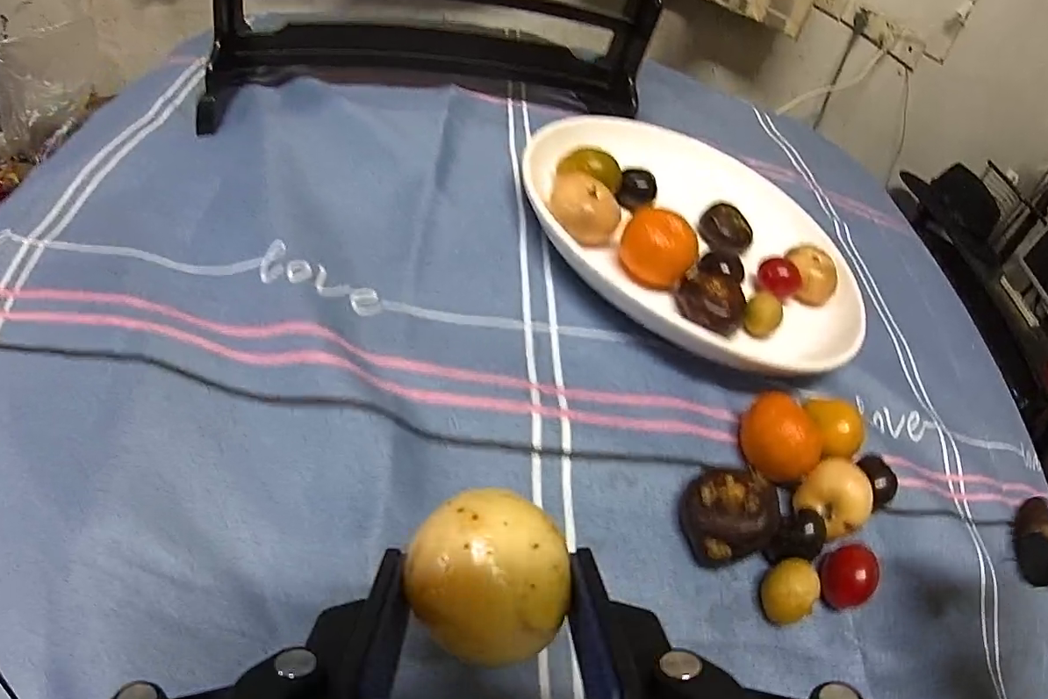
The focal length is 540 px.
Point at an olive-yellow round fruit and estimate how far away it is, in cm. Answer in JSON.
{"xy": [487, 582], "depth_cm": 10.6}
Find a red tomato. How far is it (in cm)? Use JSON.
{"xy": [848, 571], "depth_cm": 20.3}
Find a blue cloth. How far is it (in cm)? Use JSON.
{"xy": [351, 277], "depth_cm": 26.2}
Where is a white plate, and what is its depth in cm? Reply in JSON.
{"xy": [814, 341], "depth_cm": 30.6}
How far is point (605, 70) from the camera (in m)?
0.394
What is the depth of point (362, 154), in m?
0.325
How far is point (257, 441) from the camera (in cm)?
20.4
